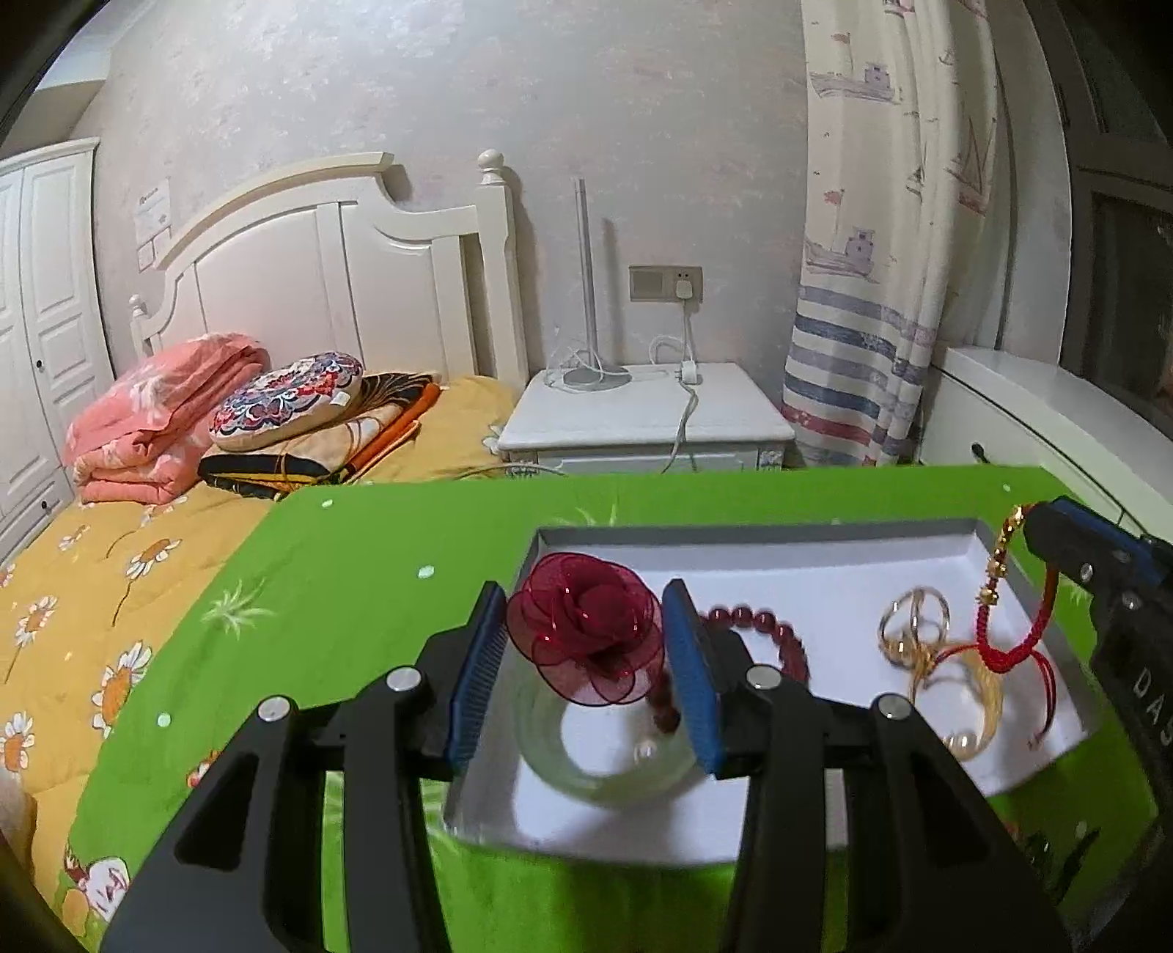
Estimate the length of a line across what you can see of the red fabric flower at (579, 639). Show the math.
True span ≈ 3.9 cm
Edge pixels: (541, 674), (642, 583)
Span in pixels = √((642 − 541)² + (674 − 583)²) = 136 px
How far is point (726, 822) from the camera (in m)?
0.128
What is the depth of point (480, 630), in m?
0.098
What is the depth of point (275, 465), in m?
0.666
